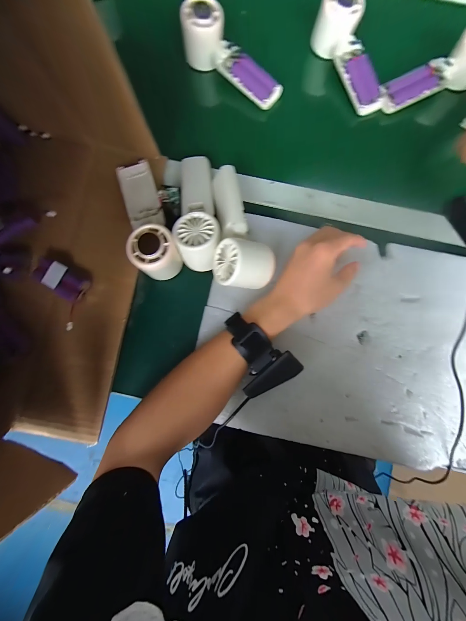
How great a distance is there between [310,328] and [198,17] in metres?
0.452

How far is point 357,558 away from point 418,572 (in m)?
0.046

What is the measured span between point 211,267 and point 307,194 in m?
0.186

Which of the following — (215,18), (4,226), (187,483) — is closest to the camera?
(4,226)

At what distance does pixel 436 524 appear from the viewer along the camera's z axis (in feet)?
0.603

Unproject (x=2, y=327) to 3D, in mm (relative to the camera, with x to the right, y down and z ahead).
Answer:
(-293, 22, 301)

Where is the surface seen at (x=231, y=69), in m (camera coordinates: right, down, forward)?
(-0.002, -0.357, 0.352)

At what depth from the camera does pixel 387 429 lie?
29.4 centimetres

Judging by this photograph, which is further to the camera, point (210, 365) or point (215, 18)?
point (215, 18)

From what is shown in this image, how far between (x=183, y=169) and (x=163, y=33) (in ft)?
1.113

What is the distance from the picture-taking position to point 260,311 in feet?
0.882

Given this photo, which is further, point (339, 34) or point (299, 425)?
point (339, 34)

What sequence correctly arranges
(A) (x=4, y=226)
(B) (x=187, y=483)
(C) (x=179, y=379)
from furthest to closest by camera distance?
(B) (x=187, y=483) > (A) (x=4, y=226) > (C) (x=179, y=379)

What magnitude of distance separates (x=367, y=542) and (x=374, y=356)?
0.614 ft

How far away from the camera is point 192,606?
181 mm

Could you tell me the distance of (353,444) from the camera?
0.958 ft

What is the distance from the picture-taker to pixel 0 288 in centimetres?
30.0

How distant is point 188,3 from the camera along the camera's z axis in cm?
32.5

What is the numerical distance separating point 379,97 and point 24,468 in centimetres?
71.0

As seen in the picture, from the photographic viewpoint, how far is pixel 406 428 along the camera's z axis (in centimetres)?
29.3

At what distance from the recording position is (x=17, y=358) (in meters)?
0.314

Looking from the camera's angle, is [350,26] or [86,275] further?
[350,26]

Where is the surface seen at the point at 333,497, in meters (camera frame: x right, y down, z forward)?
(0.106, 0.198, 0.251)
